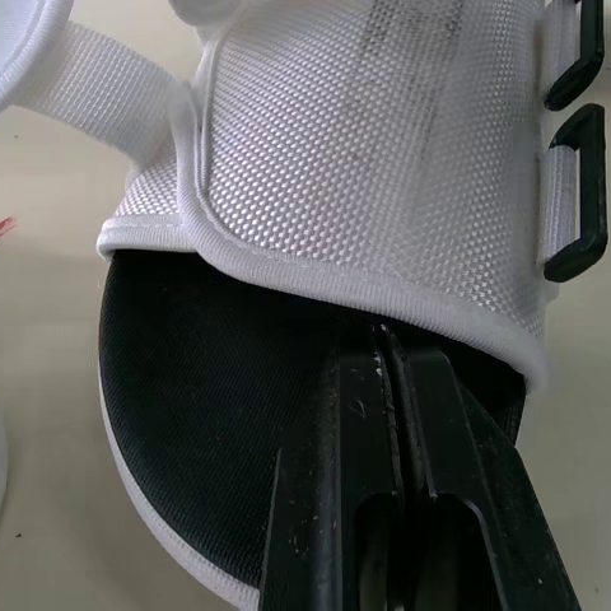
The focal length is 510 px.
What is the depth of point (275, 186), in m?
0.09
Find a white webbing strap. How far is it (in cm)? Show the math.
Position in the image: (96, 85)
Opposite edges: (85, 131), (127, 48)
Apparent size = √((127 − 85)² + (131 − 48)²) = 93 px
Actual size ≈ 2.1 cm
Distance = focal length × actual size ÷ apparent size = 510 × 2.1 ÷ 93 = 11.5 cm
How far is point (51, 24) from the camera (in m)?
0.09
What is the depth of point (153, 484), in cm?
8.6
